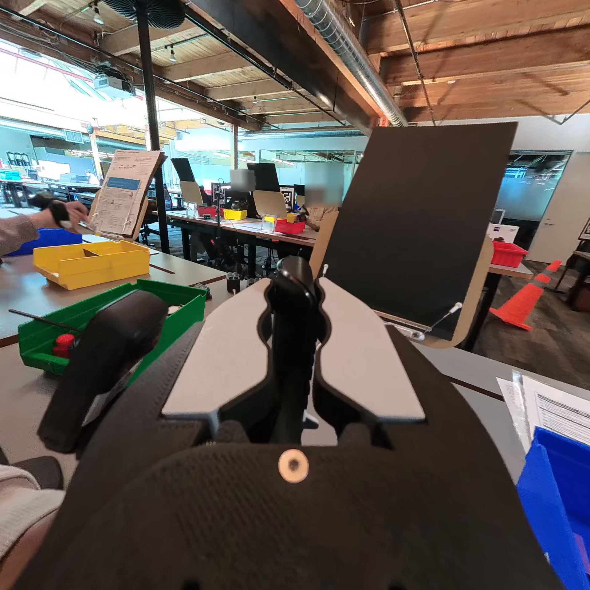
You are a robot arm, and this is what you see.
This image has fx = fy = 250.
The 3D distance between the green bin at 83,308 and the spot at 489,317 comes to 340.6 cm.
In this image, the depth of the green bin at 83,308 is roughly 54.9 cm.
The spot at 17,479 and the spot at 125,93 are 697.6 cm apart.
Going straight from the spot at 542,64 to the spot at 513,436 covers 582.4 cm.
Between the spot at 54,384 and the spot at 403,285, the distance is 67.9 cm.
